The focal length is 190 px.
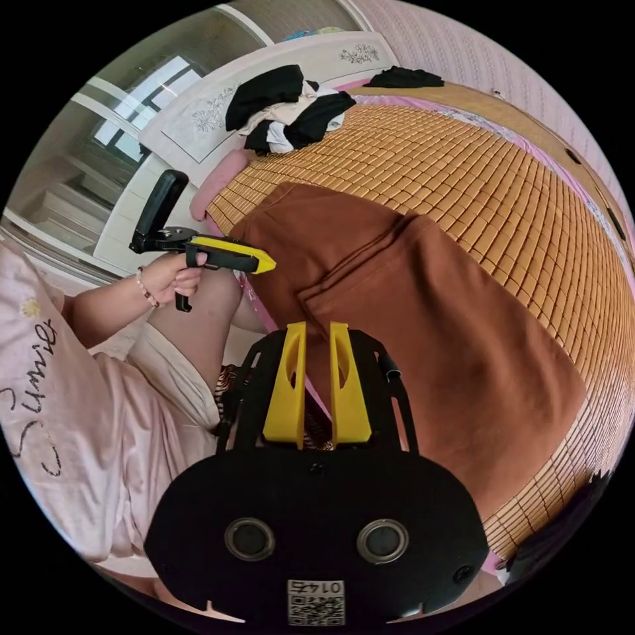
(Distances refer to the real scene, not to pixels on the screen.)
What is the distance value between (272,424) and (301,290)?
23.6 centimetres

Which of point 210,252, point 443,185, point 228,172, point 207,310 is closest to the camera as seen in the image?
point 210,252

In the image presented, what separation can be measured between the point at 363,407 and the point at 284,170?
25.54 inches

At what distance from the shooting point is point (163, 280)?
18.8 centimetres

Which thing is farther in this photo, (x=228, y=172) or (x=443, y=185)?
(x=228, y=172)

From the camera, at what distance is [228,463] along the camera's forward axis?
1.70 inches

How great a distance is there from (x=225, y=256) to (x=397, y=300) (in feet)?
0.732

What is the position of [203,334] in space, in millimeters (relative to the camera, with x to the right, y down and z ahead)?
(-267, 24, 382)

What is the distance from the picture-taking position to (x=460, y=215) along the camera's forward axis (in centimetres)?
23.9

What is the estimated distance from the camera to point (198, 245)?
0.174 m

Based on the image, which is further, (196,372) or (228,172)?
(228,172)

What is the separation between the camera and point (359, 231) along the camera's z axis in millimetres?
272

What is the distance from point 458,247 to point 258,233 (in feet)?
1.140

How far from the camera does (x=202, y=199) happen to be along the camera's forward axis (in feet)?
2.017

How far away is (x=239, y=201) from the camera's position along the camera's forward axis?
20.30 inches

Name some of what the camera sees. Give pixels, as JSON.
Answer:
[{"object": "brown pants", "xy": [423, 317]}]

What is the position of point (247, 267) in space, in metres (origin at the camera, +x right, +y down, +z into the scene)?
(-0.084, -0.066, 0.203)

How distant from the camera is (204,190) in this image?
0.614 metres
